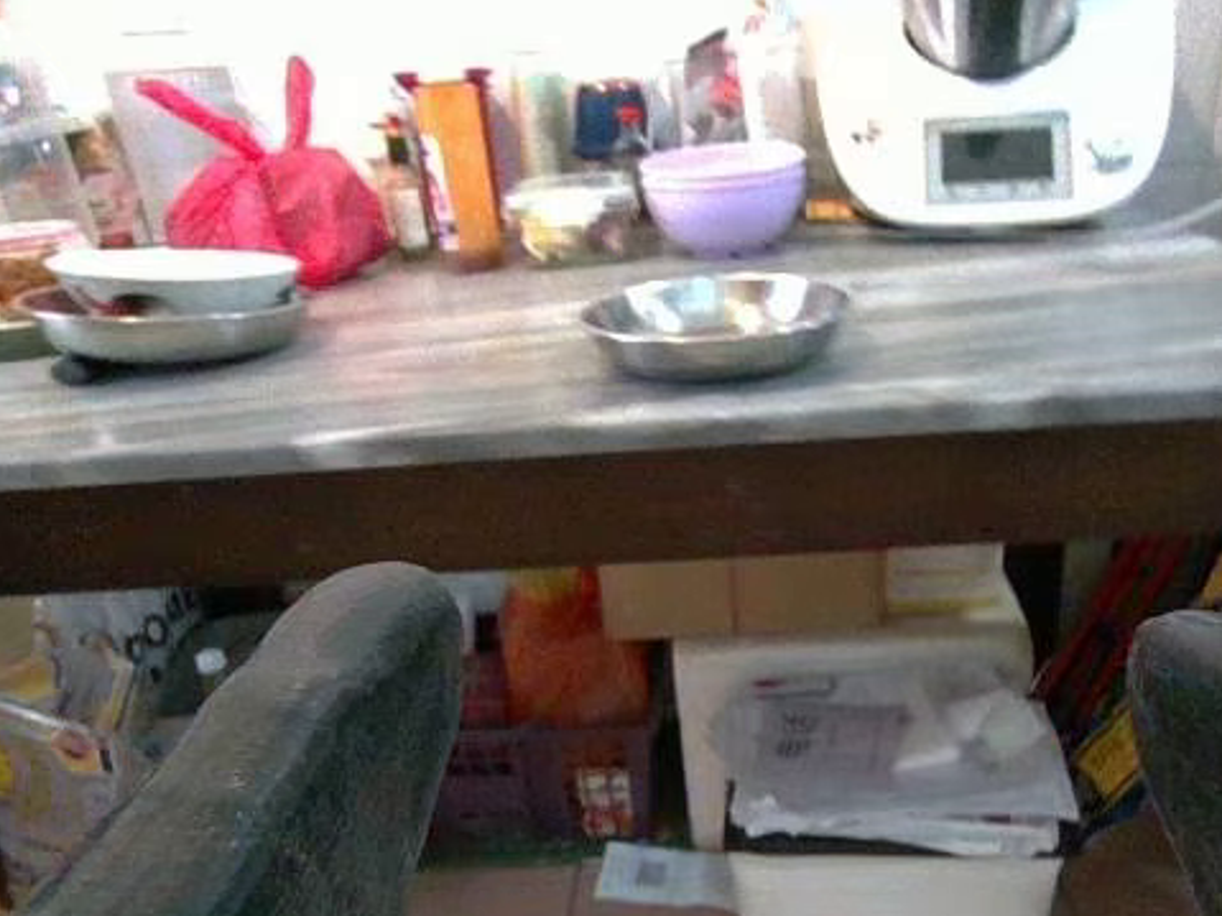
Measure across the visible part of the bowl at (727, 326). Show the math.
Actual span ≈ 13.1 cm
Opposite edges: (594, 337), (841, 318)
Span in pixels = √((841 − 594)² + (337 − 318)²) = 248 px
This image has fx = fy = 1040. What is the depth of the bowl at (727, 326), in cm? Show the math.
Depth = focal length × actual span ÷ span in pixels = 1040 × 13.1 ÷ 248 = 54.9 cm
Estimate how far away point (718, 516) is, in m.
0.56
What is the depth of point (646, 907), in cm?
119.2
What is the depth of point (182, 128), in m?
1.05
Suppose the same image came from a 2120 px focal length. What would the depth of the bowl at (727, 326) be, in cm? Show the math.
Depth = focal length × actual span ÷ span in pixels = 2120 × 13.1 ÷ 248 = 112.0 cm
